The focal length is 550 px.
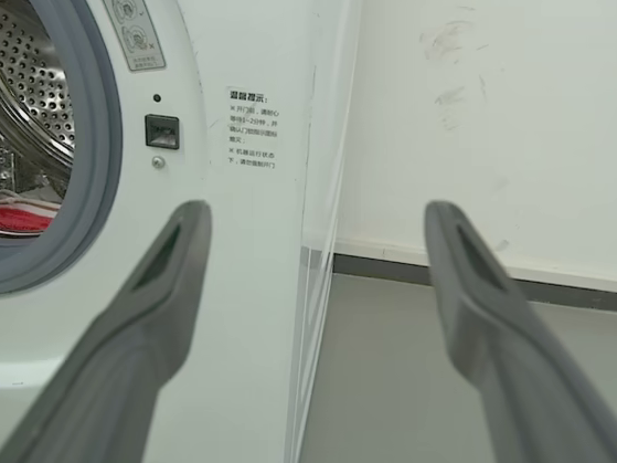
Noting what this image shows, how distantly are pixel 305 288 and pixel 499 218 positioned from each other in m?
0.66

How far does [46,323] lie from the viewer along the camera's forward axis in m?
0.46

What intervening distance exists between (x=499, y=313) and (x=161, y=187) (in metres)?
0.32

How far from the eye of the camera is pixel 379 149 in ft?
3.17

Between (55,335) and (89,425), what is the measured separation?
1.463 ft

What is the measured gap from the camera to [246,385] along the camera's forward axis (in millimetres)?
434

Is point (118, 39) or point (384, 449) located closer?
point (118, 39)

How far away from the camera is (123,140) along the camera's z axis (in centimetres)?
37.0

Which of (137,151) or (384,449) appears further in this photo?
(384,449)

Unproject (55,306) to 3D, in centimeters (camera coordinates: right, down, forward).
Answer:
(-20.8, 6.1, 45.5)

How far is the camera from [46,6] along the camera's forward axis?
1.067 ft

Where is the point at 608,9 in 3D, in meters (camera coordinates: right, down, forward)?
(0.458, -0.338, 0.803)

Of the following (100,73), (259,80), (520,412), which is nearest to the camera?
(520,412)

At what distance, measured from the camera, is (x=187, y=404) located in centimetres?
45.5

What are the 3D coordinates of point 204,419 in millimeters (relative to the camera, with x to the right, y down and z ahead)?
(-85, 152, 460)

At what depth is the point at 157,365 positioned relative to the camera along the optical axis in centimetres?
8.3

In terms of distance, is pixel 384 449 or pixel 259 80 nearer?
pixel 259 80

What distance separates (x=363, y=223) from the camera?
1.04m

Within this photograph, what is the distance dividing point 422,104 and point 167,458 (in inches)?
26.49

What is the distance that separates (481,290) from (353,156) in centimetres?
87.0

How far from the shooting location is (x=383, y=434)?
771 mm

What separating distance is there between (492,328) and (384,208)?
0.94 meters

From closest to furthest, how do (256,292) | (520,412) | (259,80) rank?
(520,412), (259,80), (256,292)
